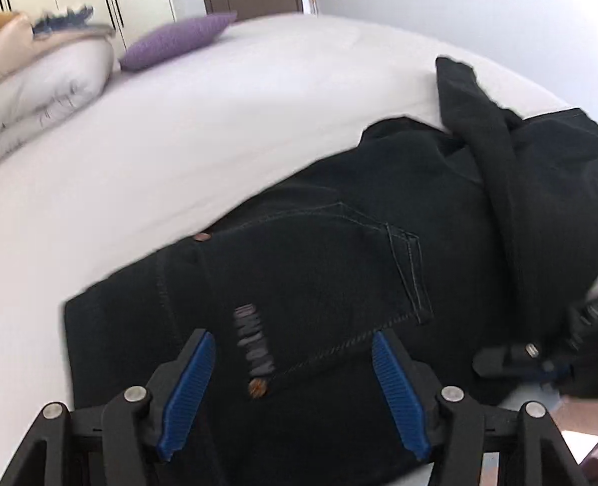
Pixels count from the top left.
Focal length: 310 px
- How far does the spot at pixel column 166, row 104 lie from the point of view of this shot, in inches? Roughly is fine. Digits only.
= 20
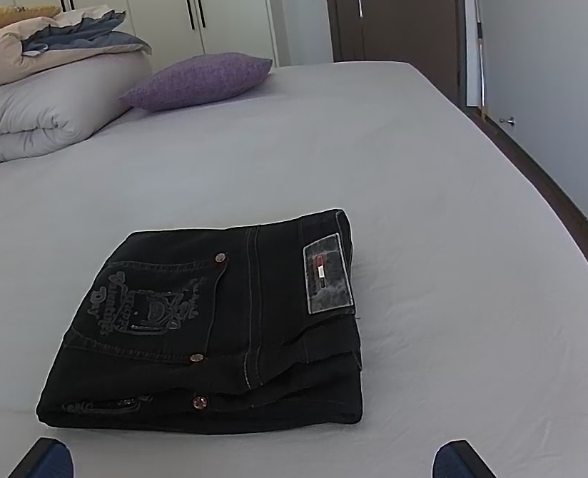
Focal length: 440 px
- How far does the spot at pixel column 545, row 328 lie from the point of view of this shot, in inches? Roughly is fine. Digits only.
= 14
